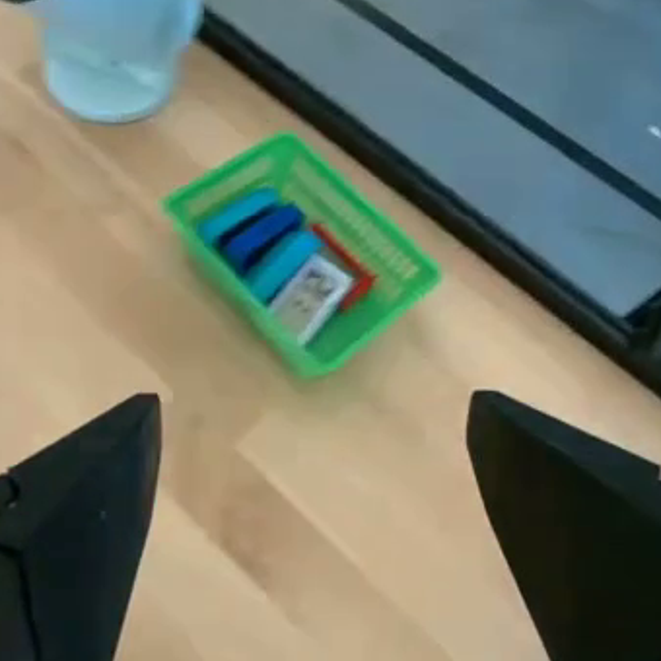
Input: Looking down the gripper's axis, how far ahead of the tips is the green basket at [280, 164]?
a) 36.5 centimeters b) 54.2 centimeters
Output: a) 36.5 centimeters
